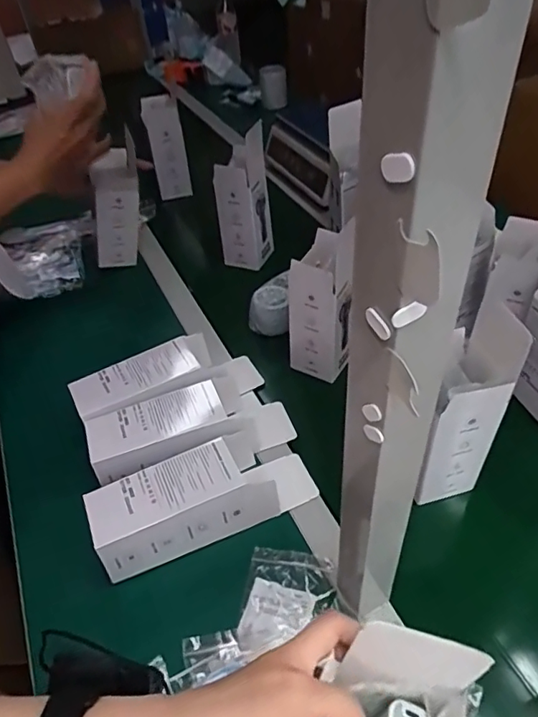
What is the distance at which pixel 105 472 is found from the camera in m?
0.58

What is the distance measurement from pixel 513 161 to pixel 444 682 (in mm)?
530

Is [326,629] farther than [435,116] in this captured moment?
Yes

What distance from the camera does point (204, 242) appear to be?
50.10 inches

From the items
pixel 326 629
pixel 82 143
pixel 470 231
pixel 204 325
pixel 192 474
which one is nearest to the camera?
pixel 470 231

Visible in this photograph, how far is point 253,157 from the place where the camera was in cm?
81.1

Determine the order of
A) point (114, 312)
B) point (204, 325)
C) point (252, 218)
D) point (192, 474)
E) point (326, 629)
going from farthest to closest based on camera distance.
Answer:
point (204, 325)
point (114, 312)
point (252, 218)
point (192, 474)
point (326, 629)

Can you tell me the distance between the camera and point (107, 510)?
0.54m

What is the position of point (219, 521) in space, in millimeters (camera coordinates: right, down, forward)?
(-54, 176, 558)

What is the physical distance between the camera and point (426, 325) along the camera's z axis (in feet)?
0.79

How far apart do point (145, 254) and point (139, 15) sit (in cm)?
101.0

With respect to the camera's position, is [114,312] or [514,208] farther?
[114,312]

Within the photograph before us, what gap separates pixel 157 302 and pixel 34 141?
41.7cm

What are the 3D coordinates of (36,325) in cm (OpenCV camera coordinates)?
(-42.2, -5.9, 94.0)

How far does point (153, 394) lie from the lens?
0.65 metres

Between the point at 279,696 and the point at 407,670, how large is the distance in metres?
0.08

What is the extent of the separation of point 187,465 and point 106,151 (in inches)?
22.78

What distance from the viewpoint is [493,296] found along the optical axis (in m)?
0.61

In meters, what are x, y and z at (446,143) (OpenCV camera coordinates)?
(0.062, -0.076, 0.181)

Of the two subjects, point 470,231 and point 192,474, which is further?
point 192,474

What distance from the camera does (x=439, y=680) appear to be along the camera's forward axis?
0.30m

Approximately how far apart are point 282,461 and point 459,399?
258 millimetres

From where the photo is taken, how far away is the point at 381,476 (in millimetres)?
334
